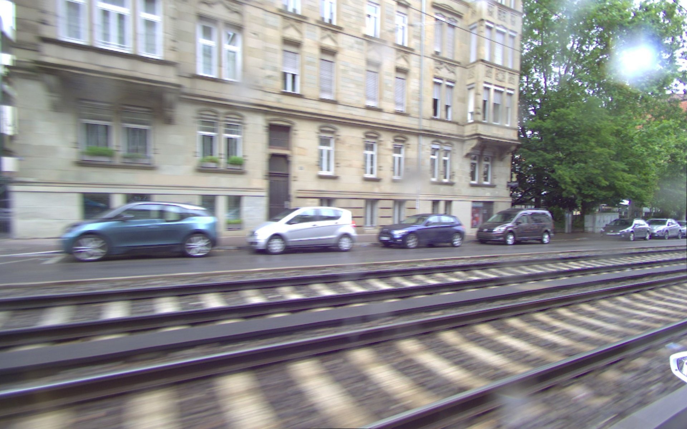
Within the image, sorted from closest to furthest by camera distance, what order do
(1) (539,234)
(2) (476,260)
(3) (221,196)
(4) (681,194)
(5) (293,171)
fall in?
(2) (476,260)
(3) (221,196)
(5) (293,171)
(1) (539,234)
(4) (681,194)

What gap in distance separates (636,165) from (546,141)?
6.87 meters

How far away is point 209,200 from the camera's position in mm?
15307

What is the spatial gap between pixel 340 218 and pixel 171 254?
219 inches

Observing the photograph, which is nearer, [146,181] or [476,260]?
[476,260]

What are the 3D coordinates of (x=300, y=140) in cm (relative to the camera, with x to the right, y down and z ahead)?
(-215, -348, 1671)

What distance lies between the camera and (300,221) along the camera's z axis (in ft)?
38.8

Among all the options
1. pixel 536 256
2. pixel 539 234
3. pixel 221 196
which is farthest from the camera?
pixel 539 234

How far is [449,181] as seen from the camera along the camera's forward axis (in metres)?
21.7

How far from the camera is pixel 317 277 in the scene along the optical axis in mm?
7027

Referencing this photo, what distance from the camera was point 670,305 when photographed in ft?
20.8

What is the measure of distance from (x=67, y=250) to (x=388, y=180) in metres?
14.4

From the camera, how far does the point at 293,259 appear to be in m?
9.78

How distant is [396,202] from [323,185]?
5089 millimetres

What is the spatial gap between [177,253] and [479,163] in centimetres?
1919

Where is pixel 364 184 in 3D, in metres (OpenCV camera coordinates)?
(0.94, -1.65, 18.66)

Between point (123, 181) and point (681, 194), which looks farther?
point (681, 194)

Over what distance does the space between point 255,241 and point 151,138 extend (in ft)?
20.3

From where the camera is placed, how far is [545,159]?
23408mm

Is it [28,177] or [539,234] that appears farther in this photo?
[539,234]

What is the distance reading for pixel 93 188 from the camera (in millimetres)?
12633

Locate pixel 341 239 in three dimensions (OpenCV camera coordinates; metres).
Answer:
(-0.15, 0.77, 12.68)

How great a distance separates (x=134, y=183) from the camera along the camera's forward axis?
43.7 feet
